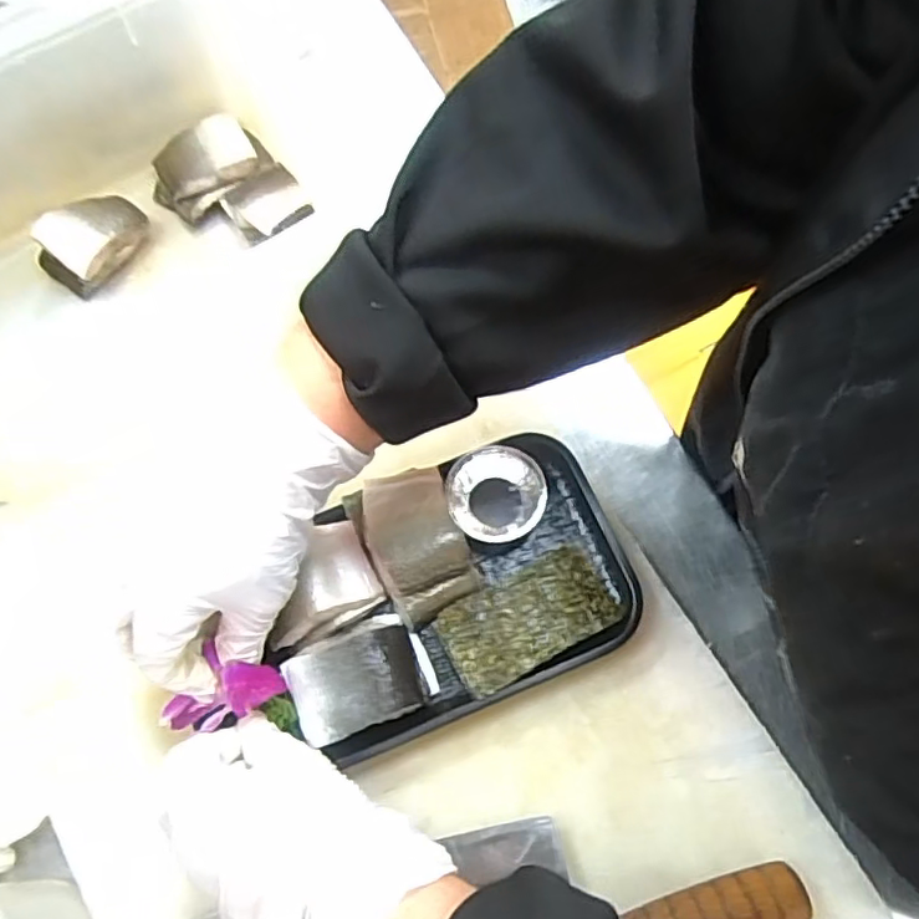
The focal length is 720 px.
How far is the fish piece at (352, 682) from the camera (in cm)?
36.6
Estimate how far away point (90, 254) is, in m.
0.462
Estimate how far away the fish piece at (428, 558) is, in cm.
38.9
